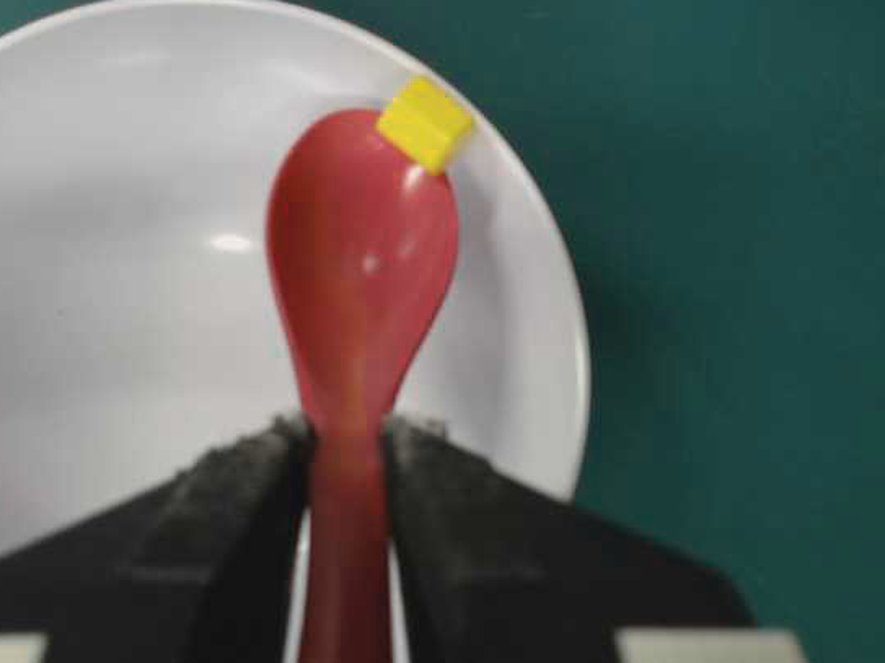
* **camera range to the white bowl:** 24.5 centimeters.
* **the tiny yellow block aperture needed:** 1.5 centimeters.
* **the tiny yellow block depth estimate:** 19.5 centimeters.
* **depth reading for the spoon:** 19.1 centimeters.
* **Distance (the spoon at 361,220, the tiny yellow block at 422,122):** 2.2 centimeters.
